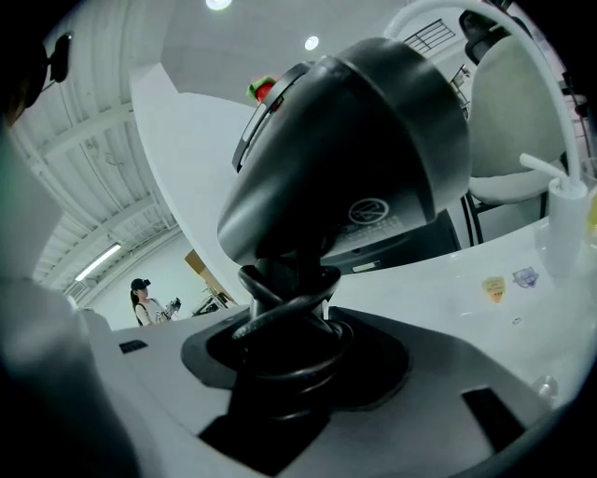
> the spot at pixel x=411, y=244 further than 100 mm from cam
yes
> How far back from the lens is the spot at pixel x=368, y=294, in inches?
10.9 in
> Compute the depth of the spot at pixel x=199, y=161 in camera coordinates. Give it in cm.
42.7 cm
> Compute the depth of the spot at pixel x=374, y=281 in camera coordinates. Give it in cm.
29.5 cm
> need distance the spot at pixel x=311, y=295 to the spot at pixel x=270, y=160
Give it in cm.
8.0 cm
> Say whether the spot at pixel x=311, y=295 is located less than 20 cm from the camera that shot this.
yes
